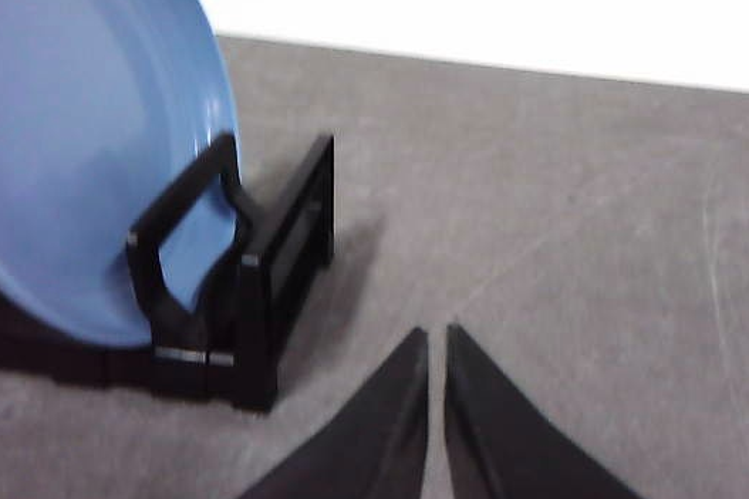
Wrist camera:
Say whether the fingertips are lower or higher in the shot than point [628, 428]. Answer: higher
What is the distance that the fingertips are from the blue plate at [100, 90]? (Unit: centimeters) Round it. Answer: 25
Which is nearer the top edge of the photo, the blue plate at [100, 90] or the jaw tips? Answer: the blue plate at [100, 90]
